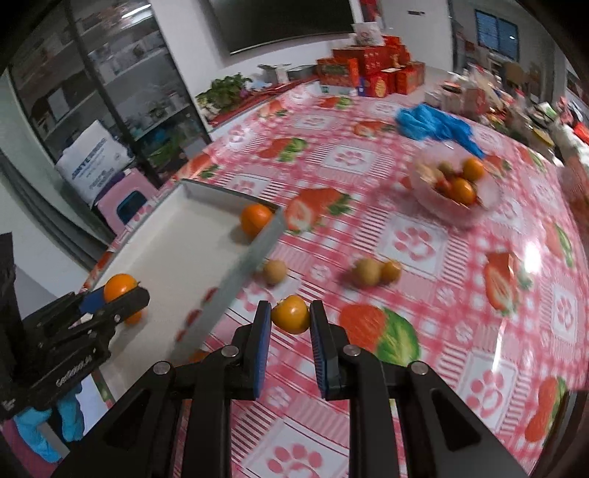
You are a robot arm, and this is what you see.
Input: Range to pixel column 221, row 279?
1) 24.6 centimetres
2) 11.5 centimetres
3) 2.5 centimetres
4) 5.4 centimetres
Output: 1)
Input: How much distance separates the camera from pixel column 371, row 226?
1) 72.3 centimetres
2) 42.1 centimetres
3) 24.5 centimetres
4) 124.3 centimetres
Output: 3)
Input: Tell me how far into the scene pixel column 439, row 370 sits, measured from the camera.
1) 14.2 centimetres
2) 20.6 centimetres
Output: 1)
